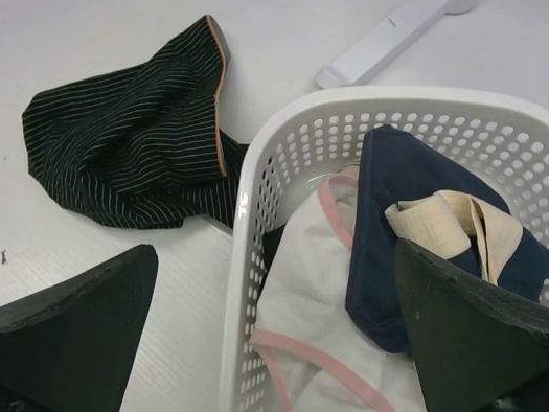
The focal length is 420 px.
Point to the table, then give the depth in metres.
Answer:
(67, 290), 0.100 metres

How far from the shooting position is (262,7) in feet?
1.380

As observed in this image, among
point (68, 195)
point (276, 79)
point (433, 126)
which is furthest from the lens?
point (276, 79)

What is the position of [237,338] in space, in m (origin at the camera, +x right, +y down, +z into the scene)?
(-0.022, 0.079, 0.250)

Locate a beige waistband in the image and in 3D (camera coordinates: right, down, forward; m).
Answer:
(412, 206), at (0.082, 0.000, 0.242)

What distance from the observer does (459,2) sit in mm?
392

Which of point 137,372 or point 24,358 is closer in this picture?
point 24,358

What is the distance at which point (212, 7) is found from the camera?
424mm

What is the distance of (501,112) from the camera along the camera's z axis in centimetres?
28.2

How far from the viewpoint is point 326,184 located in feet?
0.827

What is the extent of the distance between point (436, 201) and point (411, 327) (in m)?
0.127

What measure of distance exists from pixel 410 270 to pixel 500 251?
5.85 inches

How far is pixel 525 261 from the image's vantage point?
0.252 metres

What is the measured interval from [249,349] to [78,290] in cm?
18.5

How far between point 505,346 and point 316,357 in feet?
0.558

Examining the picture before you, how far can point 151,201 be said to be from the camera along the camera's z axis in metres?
0.332

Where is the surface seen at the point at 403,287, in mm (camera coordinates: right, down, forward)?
(43, 27, 137)

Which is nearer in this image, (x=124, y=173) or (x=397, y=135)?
(x=397, y=135)

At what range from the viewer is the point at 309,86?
15.42 inches
